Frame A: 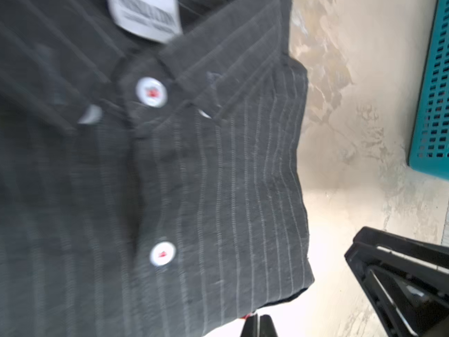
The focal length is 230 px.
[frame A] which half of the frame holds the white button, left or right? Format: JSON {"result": "left"}
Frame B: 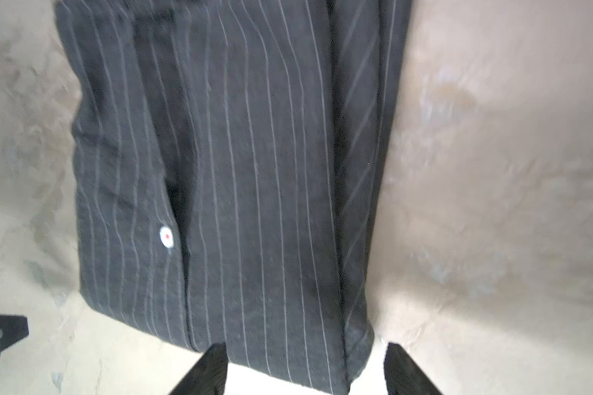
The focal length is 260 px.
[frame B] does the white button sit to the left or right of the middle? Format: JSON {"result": "left"}
